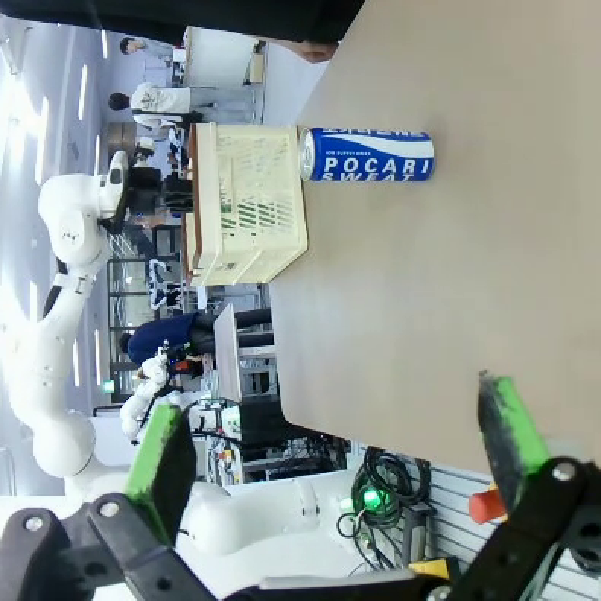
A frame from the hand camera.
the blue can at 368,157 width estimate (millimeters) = 48
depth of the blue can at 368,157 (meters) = 0.514
